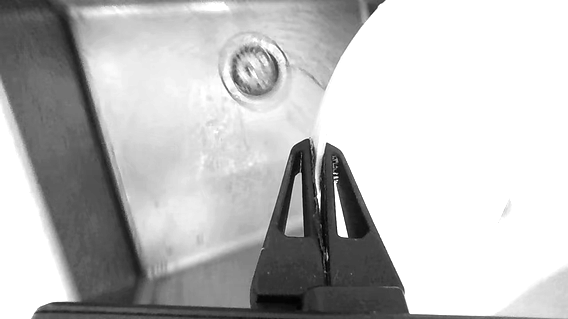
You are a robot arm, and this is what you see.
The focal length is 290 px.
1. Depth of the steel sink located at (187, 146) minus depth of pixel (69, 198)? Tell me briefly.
Estimated 0.19 metres.
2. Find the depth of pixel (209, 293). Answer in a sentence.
Pixel (209, 293) sits about 0.40 metres away.
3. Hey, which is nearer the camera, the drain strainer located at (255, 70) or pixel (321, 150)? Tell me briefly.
pixel (321, 150)
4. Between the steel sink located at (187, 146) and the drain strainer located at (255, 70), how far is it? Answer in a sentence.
They're about 0.17 metres apart.
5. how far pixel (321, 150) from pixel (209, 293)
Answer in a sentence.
I get 0.35 metres.
